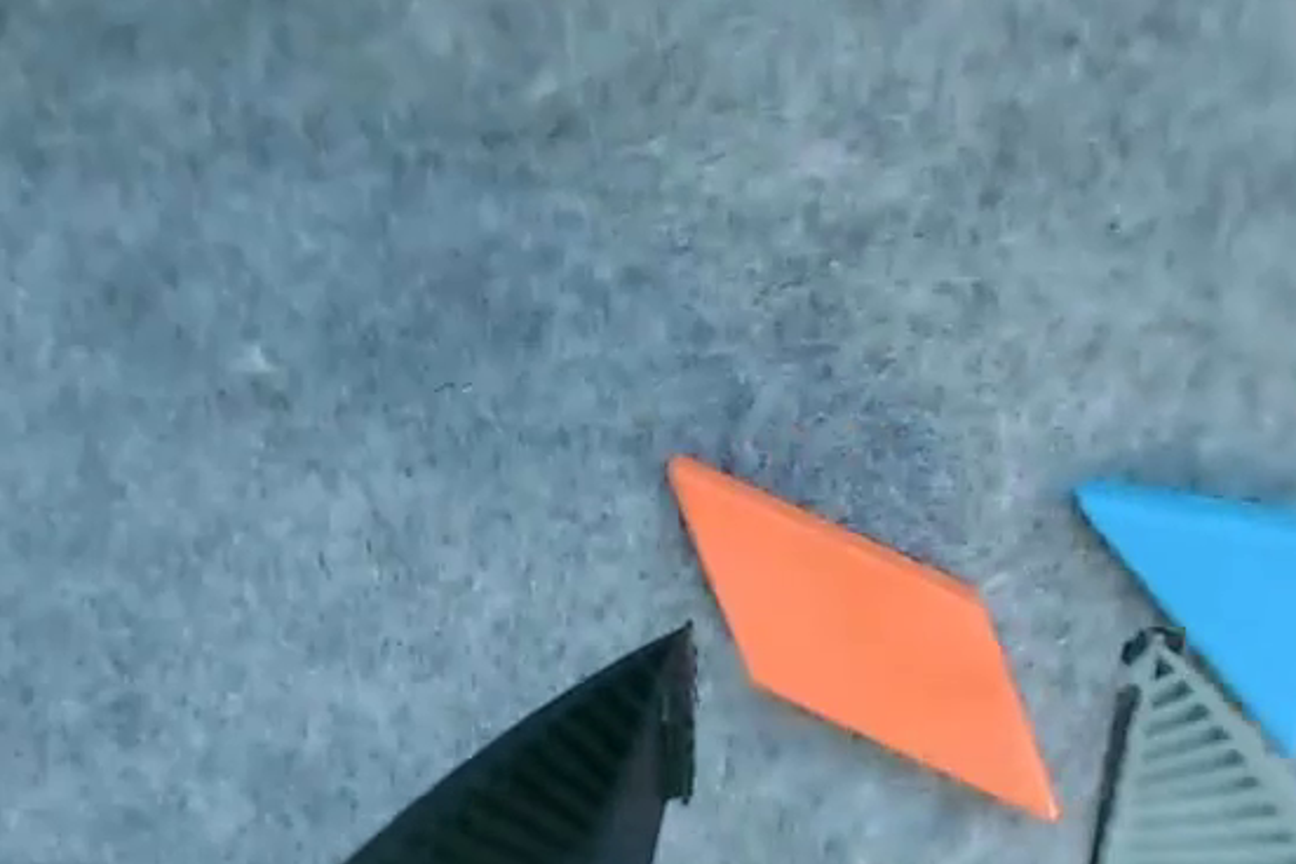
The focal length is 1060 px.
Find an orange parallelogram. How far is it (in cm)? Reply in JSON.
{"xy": [867, 637], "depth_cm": 14.8}
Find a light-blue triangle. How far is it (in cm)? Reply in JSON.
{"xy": [1254, 578], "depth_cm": 13.7}
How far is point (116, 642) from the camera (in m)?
0.17
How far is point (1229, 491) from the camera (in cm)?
14.4
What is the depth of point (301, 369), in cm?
15.9
